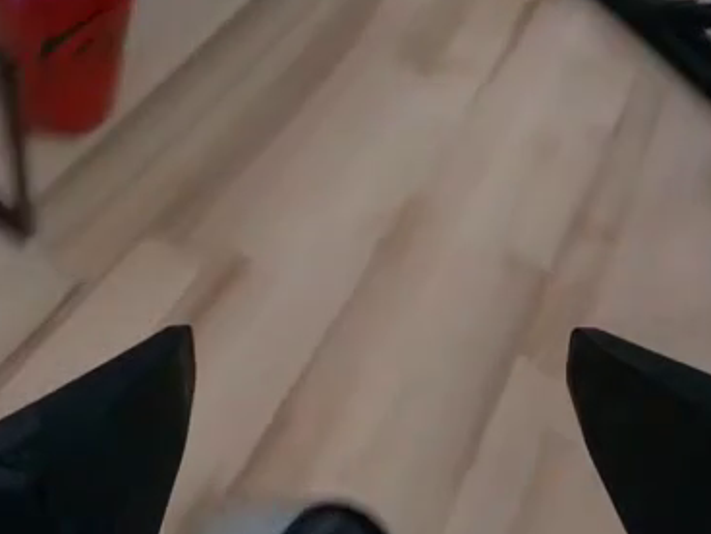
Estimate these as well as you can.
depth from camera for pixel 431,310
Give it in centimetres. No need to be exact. 48
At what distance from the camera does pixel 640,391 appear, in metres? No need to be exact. 0.09
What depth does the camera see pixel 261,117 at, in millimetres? 464
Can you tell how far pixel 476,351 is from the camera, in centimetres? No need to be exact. 48
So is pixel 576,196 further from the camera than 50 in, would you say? Nope
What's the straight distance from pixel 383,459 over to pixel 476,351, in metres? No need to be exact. 0.11
